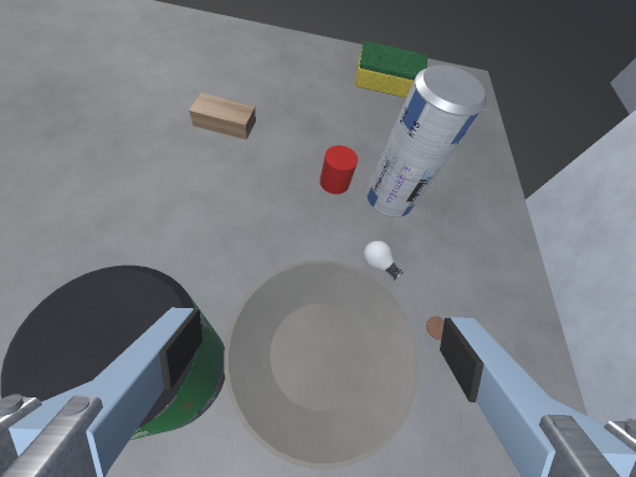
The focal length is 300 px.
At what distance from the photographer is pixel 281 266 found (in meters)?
0.271

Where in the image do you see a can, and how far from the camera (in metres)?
[101, 333], 0.126 metres

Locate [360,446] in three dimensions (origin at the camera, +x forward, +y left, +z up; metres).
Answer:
(0.194, -0.028, -0.134)

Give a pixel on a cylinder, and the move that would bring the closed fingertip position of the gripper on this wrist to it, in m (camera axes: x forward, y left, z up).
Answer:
(338,169), offset (0.175, -0.018, 0.099)

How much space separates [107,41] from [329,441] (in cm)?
51.8

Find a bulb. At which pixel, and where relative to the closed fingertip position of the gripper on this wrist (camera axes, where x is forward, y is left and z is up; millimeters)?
(381, 258), offset (152, -55, 16)

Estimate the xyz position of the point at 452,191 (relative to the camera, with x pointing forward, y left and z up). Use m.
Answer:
(0.344, -0.154, 0.053)

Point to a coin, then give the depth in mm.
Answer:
[435,327], 261 mm

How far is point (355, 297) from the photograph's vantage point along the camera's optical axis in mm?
253

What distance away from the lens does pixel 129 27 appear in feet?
1.351

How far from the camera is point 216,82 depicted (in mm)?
381

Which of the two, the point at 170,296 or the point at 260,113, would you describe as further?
the point at 260,113

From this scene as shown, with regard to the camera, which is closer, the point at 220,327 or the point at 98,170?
the point at 220,327

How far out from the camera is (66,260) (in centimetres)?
24.8

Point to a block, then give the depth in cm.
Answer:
[222, 116], 32.4 cm

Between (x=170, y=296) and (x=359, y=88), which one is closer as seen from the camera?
(x=170, y=296)

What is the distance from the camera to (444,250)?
0.303m

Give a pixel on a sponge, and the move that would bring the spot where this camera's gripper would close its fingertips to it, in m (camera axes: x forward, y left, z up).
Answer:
(388, 68), offset (0.279, -0.090, 0.254)

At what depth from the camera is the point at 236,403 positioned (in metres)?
0.194

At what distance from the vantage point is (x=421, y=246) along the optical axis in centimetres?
30.2

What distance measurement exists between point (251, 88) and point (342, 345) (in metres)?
0.329

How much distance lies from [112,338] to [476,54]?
2.856m

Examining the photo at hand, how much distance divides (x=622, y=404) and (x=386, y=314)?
0.513m
